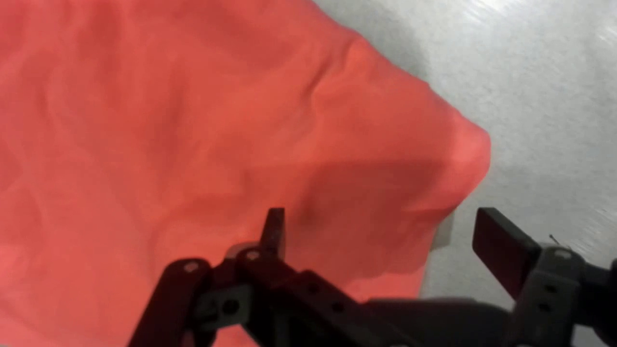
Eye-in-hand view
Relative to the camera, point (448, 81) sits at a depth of 166mm.
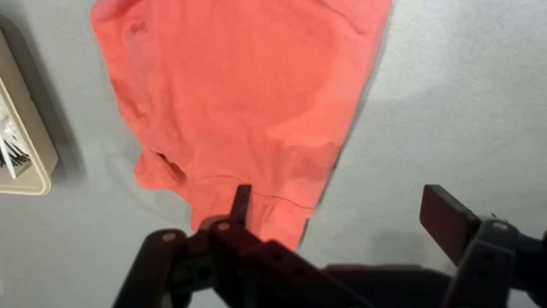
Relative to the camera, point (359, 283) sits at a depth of 90mm.
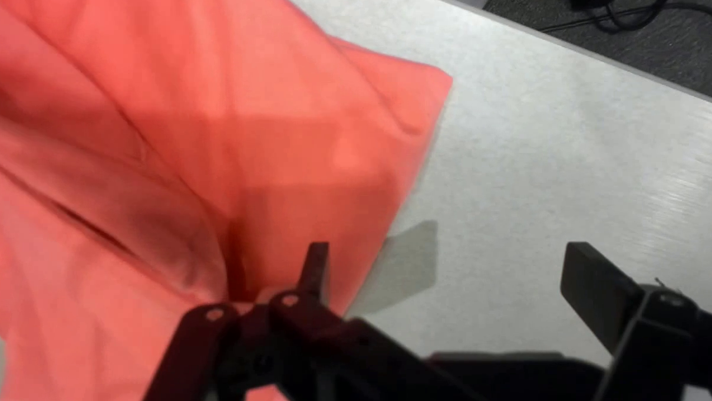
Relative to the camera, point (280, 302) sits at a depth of 114mm.
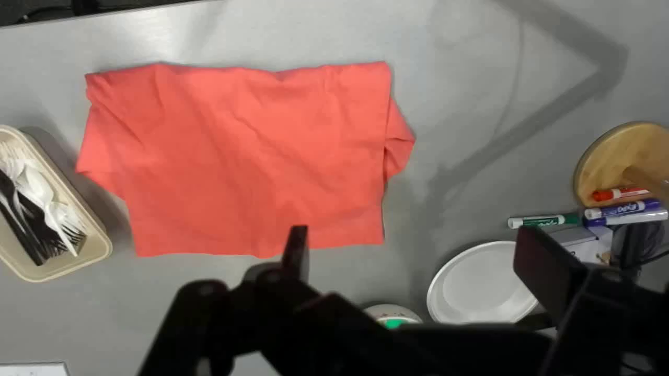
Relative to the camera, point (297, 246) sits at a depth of 136mm.
